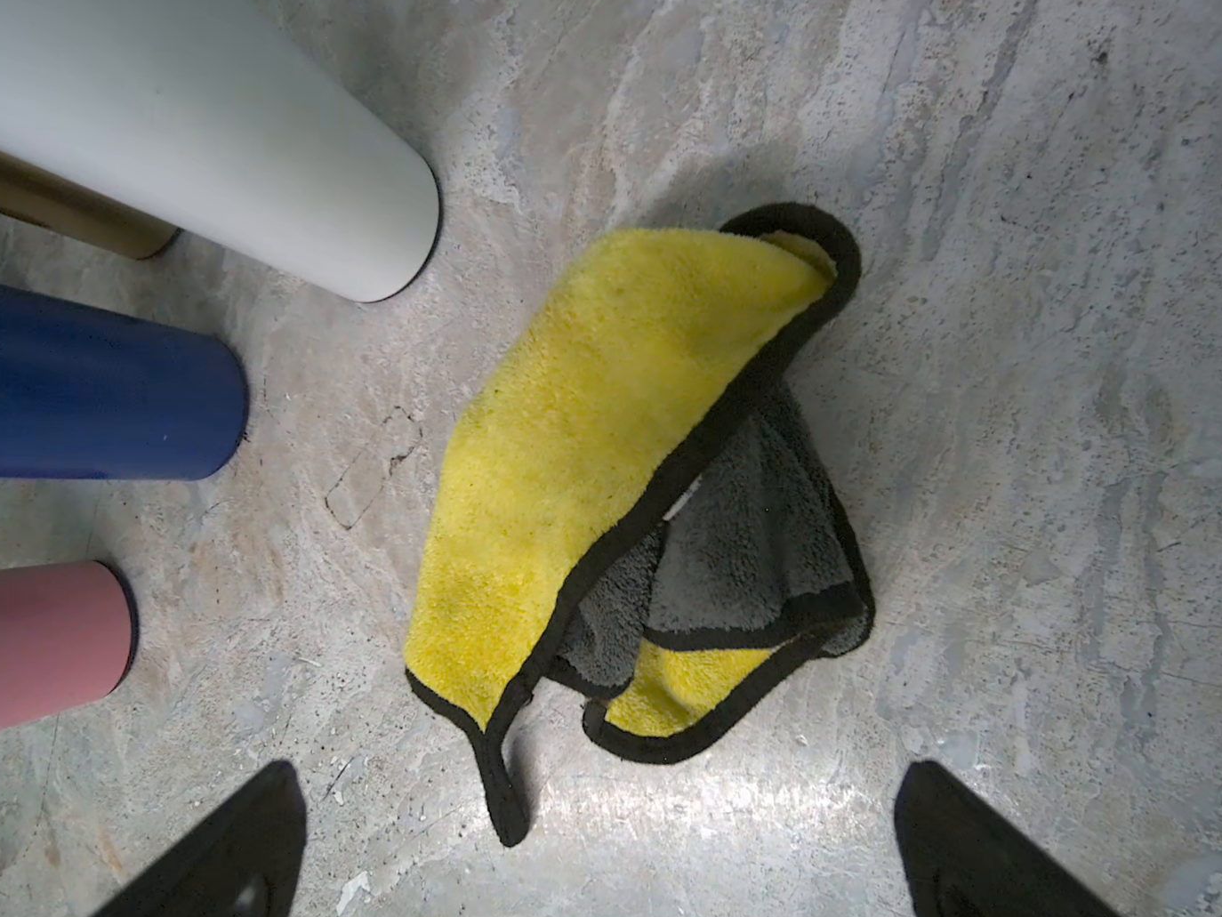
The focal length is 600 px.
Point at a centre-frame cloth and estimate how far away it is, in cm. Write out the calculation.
Pixel: (556, 446)
Edges: (623, 229), (645, 761)
Apparent size = sqrt((645 - 623)**2 + (761 - 229)**2) = 532 px
Physical size ~ 14.9 cm
Distance from the camera = focal length * physical size / apparent size = 600 * 14.9 / 532 = 16.8 cm
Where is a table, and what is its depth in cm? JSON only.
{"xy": [1108, 298], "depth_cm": 17.7}
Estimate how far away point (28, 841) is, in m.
0.31
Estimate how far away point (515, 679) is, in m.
0.20
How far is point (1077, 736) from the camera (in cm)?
17.4
